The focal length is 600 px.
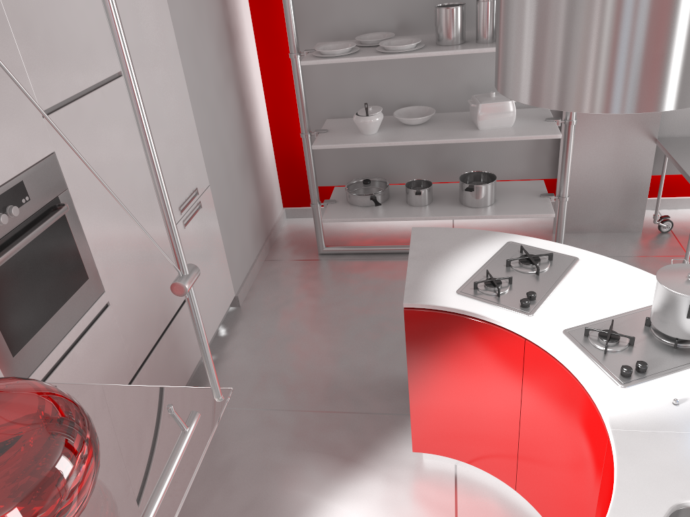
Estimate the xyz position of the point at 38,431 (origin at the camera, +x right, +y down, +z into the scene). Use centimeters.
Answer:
(-28, 16, 55)

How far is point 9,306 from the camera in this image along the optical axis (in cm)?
189

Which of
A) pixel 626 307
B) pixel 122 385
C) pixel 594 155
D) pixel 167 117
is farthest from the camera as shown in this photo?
pixel 594 155

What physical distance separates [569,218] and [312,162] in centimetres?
185

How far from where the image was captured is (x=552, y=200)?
3895mm

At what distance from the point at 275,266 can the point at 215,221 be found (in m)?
0.86

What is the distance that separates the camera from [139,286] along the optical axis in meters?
2.68

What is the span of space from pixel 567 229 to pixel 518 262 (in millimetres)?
2146

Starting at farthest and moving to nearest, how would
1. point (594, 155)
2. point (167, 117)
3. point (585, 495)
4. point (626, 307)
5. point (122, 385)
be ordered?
point (594, 155), point (167, 117), point (626, 307), point (585, 495), point (122, 385)

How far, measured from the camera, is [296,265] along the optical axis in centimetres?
428

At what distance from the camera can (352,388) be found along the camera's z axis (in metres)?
3.12

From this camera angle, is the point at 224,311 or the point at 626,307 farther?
the point at 224,311

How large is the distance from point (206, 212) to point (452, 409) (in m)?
1.81

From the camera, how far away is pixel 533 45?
1.51 metres

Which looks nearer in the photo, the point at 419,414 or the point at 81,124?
the point at 81,124

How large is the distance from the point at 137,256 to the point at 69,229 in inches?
18.9

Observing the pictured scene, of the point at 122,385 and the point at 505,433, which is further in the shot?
the point at 505,433

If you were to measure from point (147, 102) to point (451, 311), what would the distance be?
170 cm

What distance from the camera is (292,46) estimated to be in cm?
364

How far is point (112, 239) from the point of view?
2.47 metres

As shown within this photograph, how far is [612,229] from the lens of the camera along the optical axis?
4224 millimetres

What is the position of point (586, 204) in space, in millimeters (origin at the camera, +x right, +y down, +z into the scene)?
(1681, -373, 4158)

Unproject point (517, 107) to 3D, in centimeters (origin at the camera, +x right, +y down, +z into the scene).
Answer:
(114, -100, 396)
